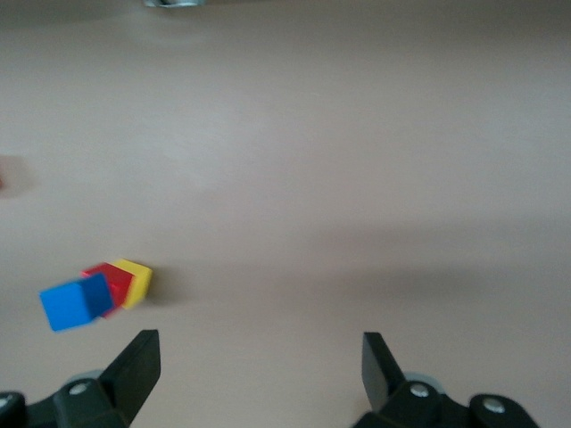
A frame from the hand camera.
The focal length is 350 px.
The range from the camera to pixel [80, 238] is 531 millimeters.
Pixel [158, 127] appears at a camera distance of 505 millimeters.
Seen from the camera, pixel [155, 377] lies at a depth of 144 millimeters.
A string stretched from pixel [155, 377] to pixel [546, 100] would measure 565 millimeters.
